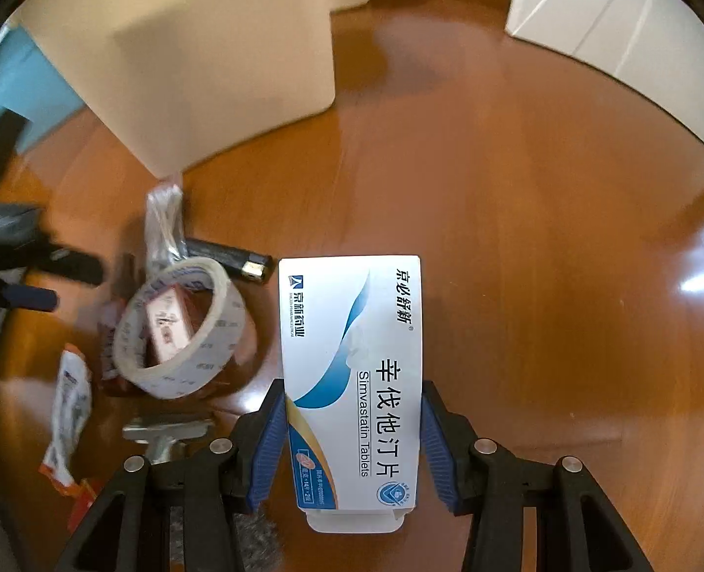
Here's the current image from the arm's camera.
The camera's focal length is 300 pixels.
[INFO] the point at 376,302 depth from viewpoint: 0.11 m.
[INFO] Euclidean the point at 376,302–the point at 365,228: 0.12 m.
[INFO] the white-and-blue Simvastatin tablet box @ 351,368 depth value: 0.11 m.
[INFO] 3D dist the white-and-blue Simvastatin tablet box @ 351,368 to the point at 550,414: 0.16 m.
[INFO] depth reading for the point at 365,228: 0.22 m.
